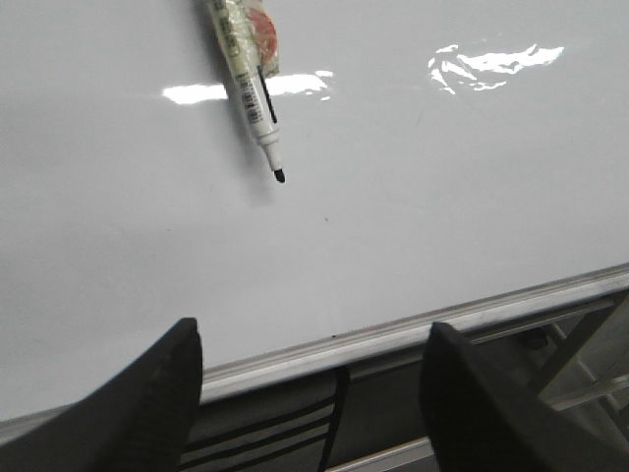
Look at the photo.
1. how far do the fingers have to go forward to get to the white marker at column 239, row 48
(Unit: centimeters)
14.5 cm.
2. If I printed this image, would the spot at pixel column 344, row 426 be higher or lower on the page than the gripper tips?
Lower.
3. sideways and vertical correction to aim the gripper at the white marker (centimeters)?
Left 3.3 cm, up 6.5 cm.
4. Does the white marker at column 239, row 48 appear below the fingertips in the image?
No.
